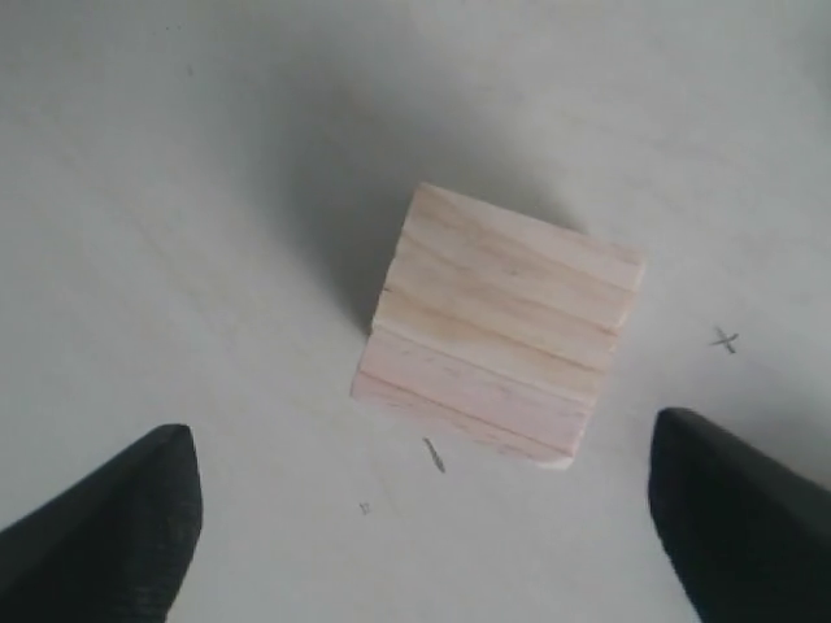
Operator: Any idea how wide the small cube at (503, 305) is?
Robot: A gripper closing on the small cube at (503, 305) needs an opening of about 6.1 centimetres.
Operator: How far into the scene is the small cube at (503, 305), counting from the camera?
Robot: The small cube at (503, 305) lies at roughly 16.5 centimetres from the camera.
